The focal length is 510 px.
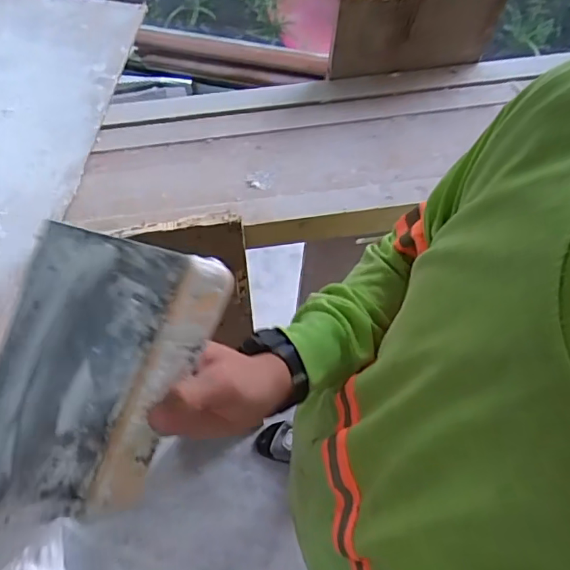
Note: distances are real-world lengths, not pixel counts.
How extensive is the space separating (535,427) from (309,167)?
50.8 cm

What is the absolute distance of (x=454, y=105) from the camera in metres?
0.732

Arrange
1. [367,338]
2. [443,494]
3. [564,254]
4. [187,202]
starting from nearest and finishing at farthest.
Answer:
1. [564,254]
2. [443,494]
3. [367,338]
4. [187,202]

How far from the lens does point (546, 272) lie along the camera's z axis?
0.239 m

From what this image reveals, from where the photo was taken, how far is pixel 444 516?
0.892ft

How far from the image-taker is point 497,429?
244 millimetres

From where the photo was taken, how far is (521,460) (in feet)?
0.755

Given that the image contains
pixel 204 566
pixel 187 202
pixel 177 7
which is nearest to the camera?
pixel 187 202

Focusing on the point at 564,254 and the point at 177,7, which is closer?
the point at 564,254

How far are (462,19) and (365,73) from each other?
0.141 metres

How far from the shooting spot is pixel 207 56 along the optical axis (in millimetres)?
1804

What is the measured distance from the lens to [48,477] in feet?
1.034

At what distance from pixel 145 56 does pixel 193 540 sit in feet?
5.100

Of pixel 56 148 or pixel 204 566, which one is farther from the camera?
pixel 204 566

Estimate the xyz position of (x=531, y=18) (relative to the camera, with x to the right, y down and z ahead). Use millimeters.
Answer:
(860, -931, 1810)

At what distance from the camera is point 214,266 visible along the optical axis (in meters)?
0.313

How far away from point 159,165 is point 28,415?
448mm

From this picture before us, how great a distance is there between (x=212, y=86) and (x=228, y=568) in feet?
5.003

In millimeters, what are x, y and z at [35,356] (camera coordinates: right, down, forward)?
(-135, 39, 273)

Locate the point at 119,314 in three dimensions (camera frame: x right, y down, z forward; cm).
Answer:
(-9.6, 1.7, 29.4)

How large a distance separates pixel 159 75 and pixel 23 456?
1.776 m

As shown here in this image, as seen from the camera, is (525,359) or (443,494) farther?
(443,494)

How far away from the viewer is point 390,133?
0.707 metres
